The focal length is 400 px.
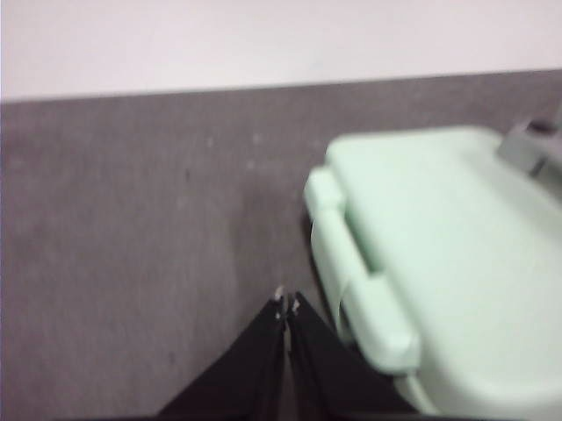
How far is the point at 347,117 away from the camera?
23.40 inches

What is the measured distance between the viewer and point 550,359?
0.603ft

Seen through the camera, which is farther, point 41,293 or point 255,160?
point 255,160

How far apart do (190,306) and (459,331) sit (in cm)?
20.1

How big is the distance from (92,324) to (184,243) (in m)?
0.103

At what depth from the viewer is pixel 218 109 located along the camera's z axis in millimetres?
612

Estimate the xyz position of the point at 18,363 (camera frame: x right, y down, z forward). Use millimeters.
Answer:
(-186, 106, 276)

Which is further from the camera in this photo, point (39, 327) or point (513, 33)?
point (513, 33)

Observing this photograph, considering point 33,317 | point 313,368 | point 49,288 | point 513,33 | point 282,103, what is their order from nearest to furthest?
1. point 313,368
2. point 33,317
3. point 49,288
4. point 282,103
5. point 513,33

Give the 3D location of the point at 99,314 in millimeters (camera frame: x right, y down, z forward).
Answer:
(-145, 80, 309)

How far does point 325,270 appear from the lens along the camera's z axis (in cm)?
28.7

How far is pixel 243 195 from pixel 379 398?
37.3cm

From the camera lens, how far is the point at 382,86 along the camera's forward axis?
69.5cm

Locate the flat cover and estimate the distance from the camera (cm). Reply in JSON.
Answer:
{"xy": [448, 246], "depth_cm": 24.4}

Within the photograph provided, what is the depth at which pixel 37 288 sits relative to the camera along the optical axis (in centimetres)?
32.8

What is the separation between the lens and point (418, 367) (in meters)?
0.202

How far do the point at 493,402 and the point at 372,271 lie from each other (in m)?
0.097

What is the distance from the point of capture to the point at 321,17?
2.128 feet

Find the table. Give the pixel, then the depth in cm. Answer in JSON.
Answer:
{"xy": [132, 246], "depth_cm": 36.7}
